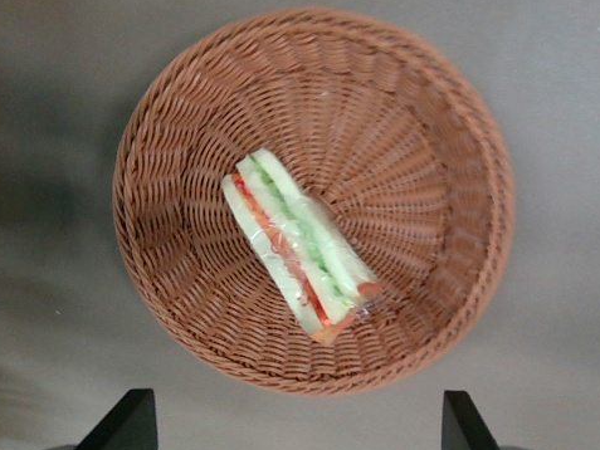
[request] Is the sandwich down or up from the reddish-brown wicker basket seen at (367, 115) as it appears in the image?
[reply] down
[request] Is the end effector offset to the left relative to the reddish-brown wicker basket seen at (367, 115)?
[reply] yep
